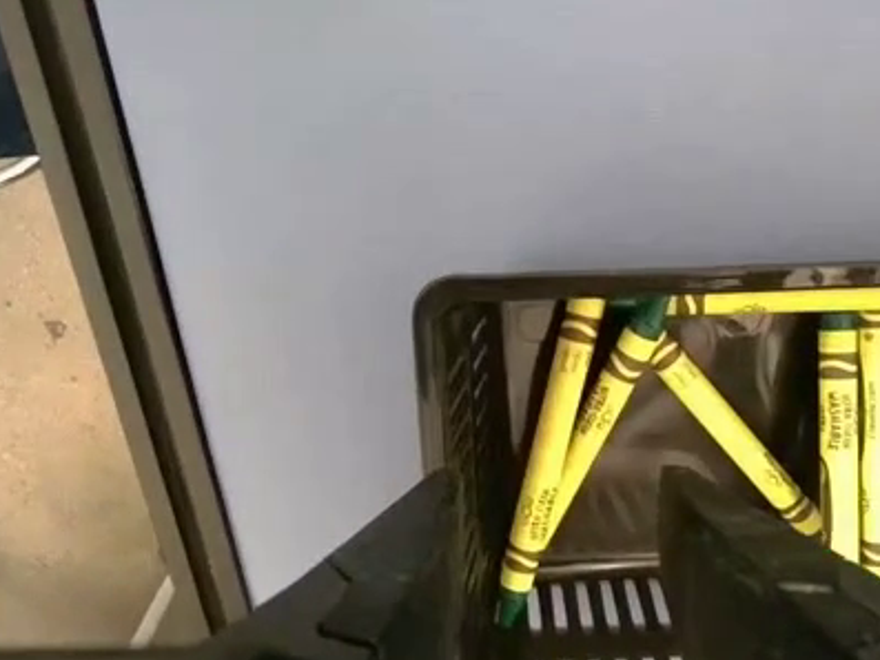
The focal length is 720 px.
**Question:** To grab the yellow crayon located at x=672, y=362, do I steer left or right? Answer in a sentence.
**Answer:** To line up with the yellow crayon located at x=672, y=362, the gripper must shift right.

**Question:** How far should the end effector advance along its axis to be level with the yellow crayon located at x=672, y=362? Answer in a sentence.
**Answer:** Along the gripper's pointing direction, the yellow crayon located at x=672, y=362 lies ahead of the fingertips by 6.9 centimeters.

